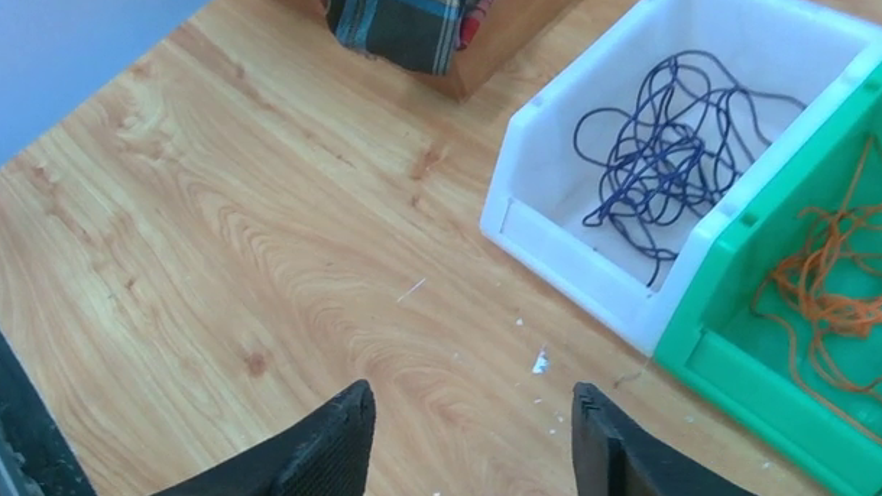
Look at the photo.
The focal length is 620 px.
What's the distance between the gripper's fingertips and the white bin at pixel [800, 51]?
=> 0.278 m.
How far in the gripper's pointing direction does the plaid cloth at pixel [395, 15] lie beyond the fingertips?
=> 0.288 m.
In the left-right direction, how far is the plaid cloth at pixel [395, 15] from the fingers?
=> Left by 0.056 m.
